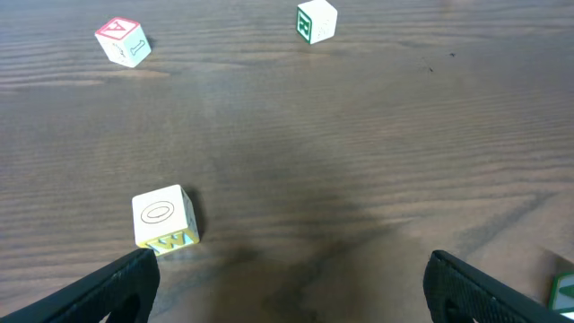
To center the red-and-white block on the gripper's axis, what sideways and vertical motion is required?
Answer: 15.2 cm left, then 6.0 cm up
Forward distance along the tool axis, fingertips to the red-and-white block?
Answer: About 21.3 cm
